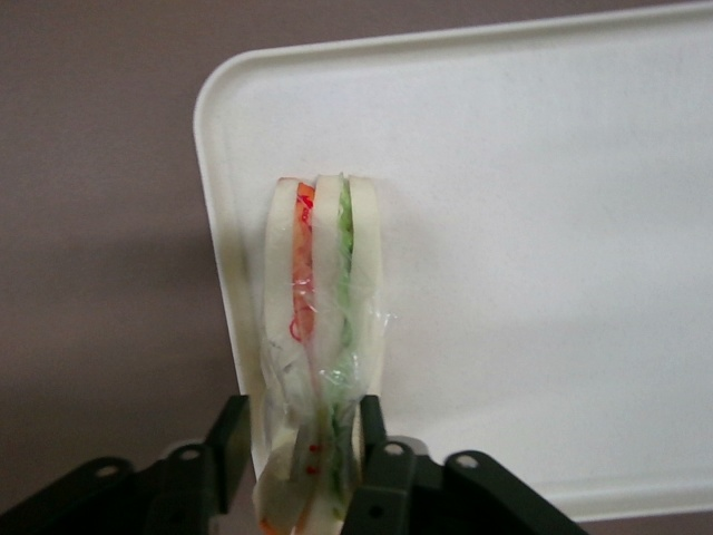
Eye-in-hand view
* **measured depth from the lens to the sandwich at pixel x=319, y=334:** 16.2 centimetres
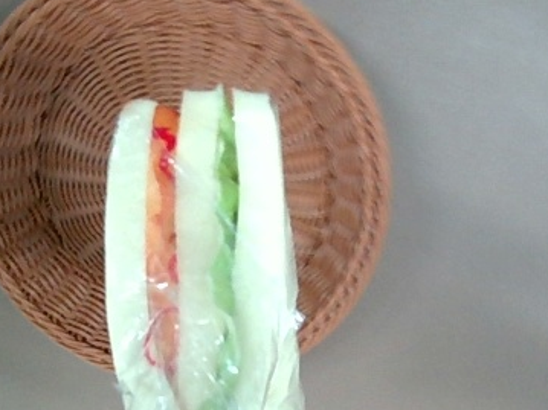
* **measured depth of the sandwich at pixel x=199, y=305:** 13.2 centimetres
